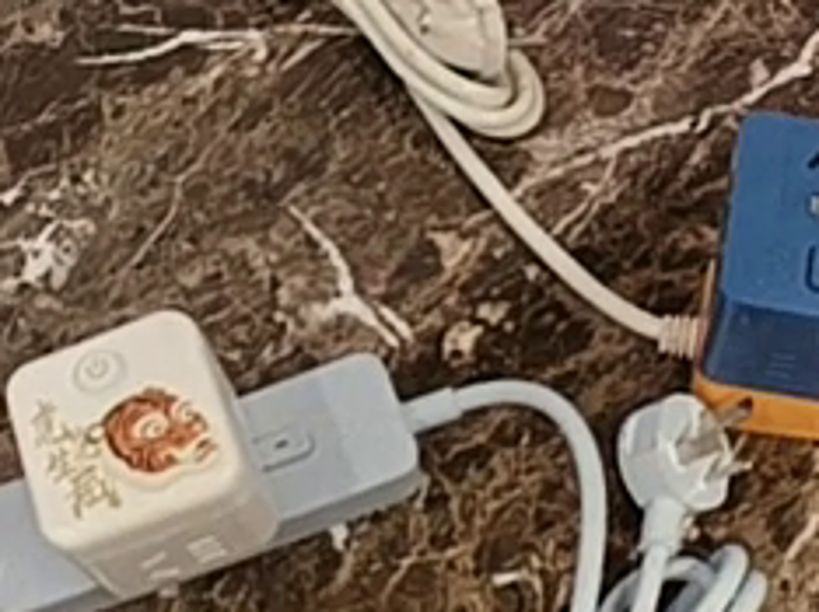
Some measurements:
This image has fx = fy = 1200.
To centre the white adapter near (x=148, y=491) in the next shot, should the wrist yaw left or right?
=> Left
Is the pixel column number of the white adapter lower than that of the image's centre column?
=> Yes
